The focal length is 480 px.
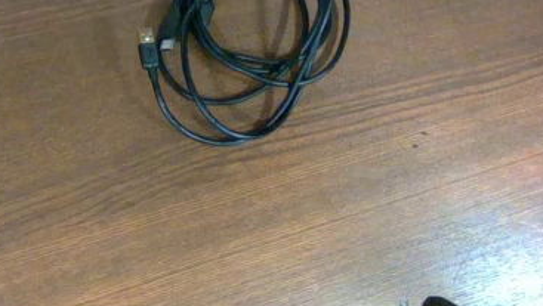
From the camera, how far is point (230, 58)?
1.380ft

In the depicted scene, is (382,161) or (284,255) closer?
(284,255)

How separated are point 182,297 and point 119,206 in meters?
0.090

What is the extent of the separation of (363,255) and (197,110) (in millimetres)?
190

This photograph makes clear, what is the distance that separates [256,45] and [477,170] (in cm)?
23.6

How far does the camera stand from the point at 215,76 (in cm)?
42.7

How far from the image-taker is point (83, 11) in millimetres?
406

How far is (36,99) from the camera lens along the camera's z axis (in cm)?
37.9

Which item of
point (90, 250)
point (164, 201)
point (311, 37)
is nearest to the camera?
point (90, 250)

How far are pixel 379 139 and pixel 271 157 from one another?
104 mm

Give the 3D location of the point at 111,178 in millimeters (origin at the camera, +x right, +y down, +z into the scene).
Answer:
(-132, 21, 384)

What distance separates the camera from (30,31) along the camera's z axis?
38.9 centimetres

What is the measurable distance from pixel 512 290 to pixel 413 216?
0.110 meters

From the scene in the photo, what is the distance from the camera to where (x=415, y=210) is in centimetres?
45.4

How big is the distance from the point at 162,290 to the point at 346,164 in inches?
7.67

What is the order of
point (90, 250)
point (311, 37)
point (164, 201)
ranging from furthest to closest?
point (311, 37) > point (164, 201) > point (90, 250)

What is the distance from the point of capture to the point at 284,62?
1.449 feet

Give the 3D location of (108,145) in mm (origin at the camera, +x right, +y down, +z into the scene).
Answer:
(-137, -6, 388)

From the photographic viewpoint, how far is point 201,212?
0.399 m

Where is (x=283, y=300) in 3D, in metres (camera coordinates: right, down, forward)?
(0.008, 0.122, 0.404)

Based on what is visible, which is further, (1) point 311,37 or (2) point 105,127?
(1) point 311,37

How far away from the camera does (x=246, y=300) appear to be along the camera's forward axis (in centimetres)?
39.5
